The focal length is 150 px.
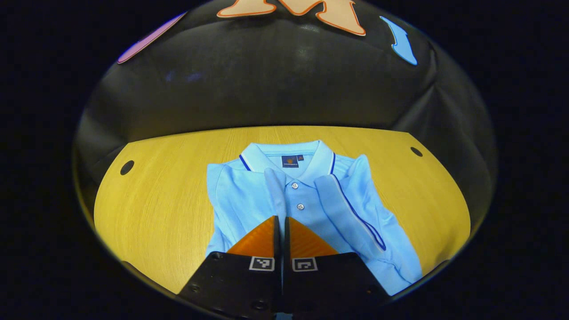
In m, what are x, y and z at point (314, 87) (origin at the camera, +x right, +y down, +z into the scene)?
(0.062, -0.179, 0.255)

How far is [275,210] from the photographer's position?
0.154m

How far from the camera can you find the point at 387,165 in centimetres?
24.1

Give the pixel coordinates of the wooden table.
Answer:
(155, 200)

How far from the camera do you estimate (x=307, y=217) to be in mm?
153

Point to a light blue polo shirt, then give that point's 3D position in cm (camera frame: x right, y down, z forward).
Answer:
(249, 195), at (-4.4, 4.8, 17.3)

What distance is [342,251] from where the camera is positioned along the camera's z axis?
4.64 inches

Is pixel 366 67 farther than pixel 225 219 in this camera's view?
Yes

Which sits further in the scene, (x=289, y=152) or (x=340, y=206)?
(x=289, y=152)

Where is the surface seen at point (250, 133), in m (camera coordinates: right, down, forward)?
(-0.072, -0.070, 0.288)

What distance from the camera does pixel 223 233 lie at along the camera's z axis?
0.129 m

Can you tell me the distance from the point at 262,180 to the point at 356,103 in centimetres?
31.0

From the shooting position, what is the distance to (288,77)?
23.2 centimetres

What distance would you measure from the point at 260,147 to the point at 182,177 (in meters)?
0.145

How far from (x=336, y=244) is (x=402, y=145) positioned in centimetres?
38.3

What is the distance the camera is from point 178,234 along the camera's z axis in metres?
0.117

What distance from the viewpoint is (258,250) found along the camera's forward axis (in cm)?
7.9

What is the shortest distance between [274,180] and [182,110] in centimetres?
26.2

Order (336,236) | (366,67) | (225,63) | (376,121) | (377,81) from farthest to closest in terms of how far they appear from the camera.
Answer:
(376,121)
(377,81)
(366,67)
(225,63)
(336,236)
